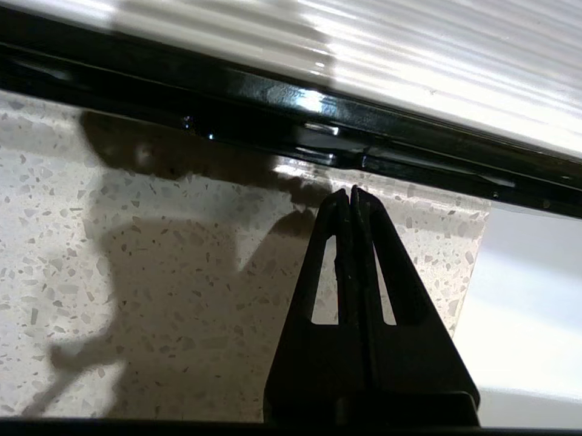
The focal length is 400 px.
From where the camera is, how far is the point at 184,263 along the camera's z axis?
158 millimetres

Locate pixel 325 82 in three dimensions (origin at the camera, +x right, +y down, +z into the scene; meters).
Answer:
(0.008, -0.033, 0.096)

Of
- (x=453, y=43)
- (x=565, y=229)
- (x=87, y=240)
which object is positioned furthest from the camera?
(x=565, y=229)

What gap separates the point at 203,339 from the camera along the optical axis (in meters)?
0.162

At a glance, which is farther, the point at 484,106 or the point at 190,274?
the point at 190,274

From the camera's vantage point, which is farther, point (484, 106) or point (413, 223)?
point (413, 223)

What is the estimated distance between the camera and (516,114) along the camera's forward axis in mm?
101

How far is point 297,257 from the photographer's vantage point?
6.50 inches

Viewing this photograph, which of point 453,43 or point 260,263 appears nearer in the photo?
point 453,43

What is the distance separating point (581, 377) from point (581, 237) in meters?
0.134

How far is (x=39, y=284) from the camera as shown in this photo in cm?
15.2

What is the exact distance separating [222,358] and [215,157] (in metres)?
0.082

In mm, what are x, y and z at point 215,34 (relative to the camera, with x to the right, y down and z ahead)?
(-17, -42, 92)

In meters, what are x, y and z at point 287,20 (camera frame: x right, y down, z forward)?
(-0.001, -0.046, 0.092)

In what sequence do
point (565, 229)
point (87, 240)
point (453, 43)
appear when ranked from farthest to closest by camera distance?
point (565, 229) → point (87, 240) → point (453, 43)

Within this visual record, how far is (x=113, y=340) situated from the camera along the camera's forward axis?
6.19 inches

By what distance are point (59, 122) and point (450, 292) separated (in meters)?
0.175

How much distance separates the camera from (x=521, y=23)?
10.2cm

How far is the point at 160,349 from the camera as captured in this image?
16.0 centimetres

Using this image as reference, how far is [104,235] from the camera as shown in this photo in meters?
0.154

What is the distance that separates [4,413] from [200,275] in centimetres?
8.7

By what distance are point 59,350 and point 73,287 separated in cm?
2.5

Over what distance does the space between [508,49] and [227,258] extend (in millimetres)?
119
